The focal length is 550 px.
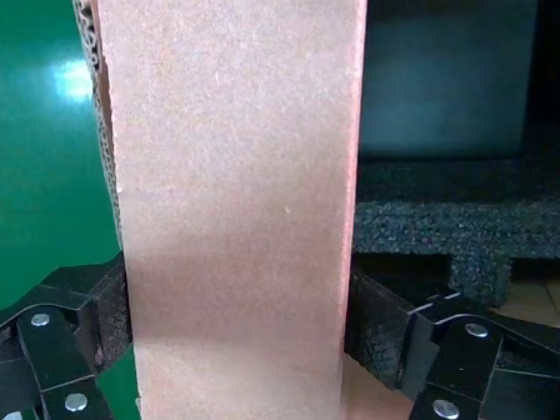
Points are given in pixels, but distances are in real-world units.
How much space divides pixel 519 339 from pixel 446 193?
29.2cm

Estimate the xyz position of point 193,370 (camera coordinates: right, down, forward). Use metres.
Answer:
(-0.024, 0.044, 0.145)

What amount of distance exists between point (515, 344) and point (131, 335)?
91 mm

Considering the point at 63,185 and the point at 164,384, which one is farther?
the point at 63,185

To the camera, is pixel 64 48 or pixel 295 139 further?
pixel 64 48

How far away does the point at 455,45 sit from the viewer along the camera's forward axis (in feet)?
1.471

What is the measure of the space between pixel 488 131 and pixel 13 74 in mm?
1096

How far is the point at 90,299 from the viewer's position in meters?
0.120

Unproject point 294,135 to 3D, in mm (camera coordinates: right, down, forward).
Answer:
(3, -17, 126)

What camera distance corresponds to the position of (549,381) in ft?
0.373

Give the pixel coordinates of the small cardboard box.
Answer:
(233,199)

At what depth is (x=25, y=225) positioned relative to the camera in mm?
1382

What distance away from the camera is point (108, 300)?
5.05 inches

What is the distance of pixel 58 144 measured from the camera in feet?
4.112

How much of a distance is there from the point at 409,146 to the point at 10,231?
1.256 meters

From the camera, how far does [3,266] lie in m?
1.461

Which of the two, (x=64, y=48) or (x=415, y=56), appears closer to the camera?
(x=415, y=56)

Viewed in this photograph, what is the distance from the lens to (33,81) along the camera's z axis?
1190 mm
